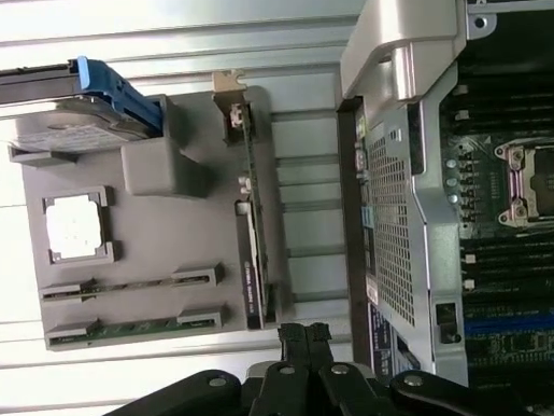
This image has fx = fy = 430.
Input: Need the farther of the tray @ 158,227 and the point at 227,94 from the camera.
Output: The tray @ 158,227
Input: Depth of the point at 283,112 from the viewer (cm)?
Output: Approx. 37.1cm
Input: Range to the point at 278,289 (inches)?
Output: Approx. 13.1in
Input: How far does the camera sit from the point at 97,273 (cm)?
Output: Approx. 36.2cm
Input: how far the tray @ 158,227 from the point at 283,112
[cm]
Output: Approx. 14.6cm
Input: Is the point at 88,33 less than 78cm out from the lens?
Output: Yes
